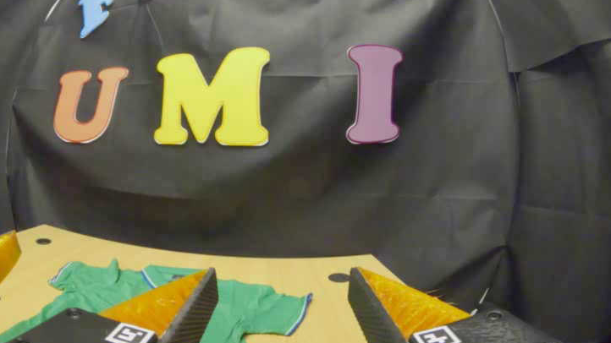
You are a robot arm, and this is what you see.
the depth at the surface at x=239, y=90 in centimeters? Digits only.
71.0

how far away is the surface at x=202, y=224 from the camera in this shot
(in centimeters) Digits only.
76.5

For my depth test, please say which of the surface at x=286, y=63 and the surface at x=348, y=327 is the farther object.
surface at x=286, y=63

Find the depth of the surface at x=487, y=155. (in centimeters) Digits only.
66.8

